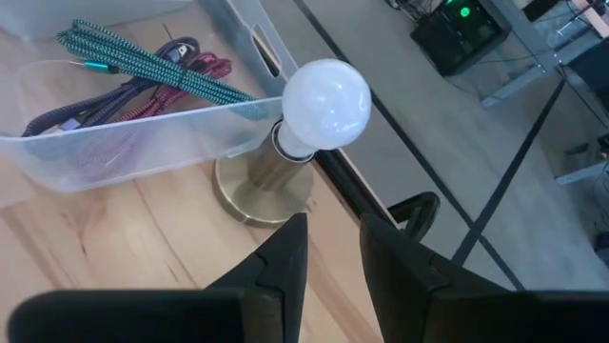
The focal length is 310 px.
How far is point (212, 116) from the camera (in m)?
0.204
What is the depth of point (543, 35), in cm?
240.7
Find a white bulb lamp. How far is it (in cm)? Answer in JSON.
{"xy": [263, 179], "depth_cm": 27.1}
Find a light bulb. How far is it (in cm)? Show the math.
Pixel: (326, 104)
Edge pixels: (321, 149), (331, 59)
Size in pixels = √((331 − 321)² + (149 − 59)²) = 91 px
True size ≈ 5.7 cm
Depth = focal length × true size ÷ size in pixels = 310 × 5.7 ÷ 91 = 19.4 cm
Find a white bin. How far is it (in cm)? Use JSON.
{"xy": [162, 143], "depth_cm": 21.1}
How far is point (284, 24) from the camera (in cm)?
188.6
